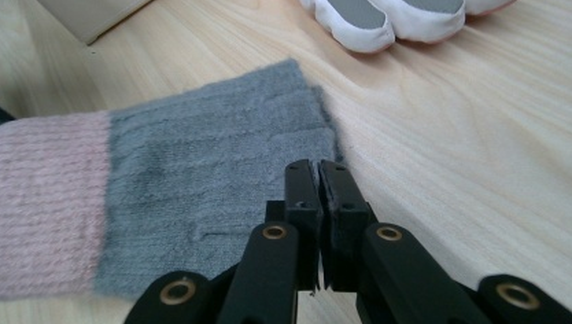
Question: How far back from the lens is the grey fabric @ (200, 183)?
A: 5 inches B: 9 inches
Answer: A: 5 inches

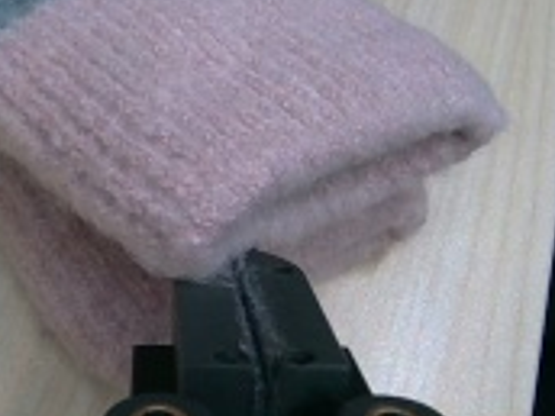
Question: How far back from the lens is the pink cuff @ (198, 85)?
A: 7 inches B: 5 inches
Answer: B: 5 inches

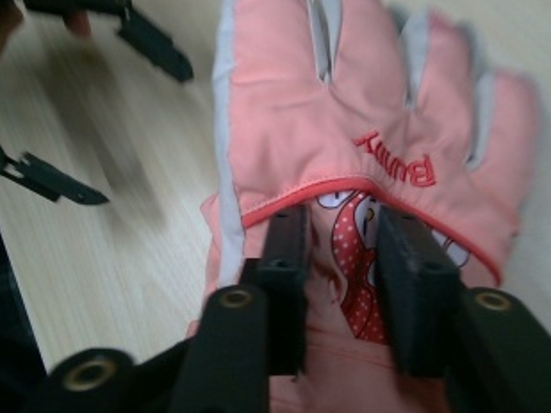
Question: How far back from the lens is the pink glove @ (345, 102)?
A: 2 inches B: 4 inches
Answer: B: 4 inches

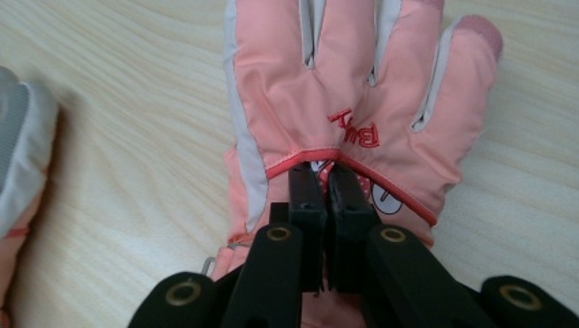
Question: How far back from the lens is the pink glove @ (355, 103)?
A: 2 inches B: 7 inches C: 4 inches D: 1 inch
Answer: C: 4 inches

